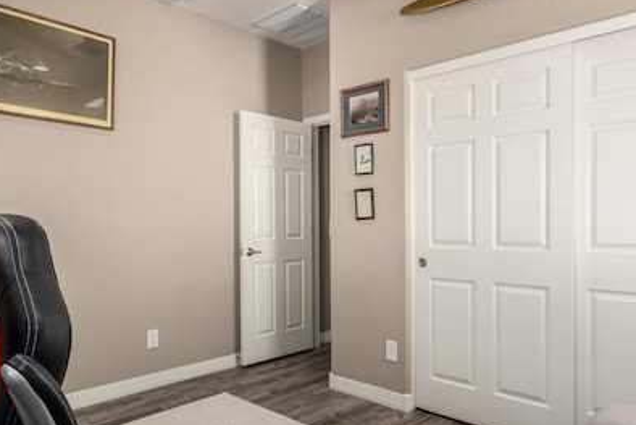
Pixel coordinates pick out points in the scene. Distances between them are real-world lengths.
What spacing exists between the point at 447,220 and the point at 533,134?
26.6 inches

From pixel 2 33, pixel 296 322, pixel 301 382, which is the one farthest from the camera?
pixel 296 322

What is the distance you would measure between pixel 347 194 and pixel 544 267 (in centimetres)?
139

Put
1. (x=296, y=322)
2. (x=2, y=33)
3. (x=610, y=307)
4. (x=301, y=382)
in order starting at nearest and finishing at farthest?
(x=610, y=307) → (x=2, y=33) → (x=301, y=382) → (x=296, y=322)

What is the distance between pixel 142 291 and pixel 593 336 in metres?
2.83

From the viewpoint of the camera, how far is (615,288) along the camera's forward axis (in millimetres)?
2306

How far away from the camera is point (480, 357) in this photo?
2779mm

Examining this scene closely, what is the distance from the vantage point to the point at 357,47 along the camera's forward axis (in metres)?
3.40

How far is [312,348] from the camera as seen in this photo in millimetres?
4563

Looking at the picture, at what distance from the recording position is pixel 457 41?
113 inches

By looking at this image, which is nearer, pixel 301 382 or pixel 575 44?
pixel 575 44

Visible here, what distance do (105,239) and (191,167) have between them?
850mm

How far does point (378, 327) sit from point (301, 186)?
169 centimetres

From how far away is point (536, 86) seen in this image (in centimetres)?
256

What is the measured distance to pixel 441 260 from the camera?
295 cm

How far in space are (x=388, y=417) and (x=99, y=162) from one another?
2.49 meters

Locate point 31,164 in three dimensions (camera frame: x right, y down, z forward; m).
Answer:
(-1.74, -0.29, 3.03)

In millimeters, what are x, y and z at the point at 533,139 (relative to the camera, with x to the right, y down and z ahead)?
(1131, -379, 2572)

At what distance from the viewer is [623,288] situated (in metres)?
2.28

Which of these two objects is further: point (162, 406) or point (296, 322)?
point (296, 322)

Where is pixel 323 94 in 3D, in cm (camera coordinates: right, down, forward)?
(5, -106, 447)

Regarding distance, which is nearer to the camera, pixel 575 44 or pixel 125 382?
pixel 575 44

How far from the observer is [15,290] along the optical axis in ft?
2.90
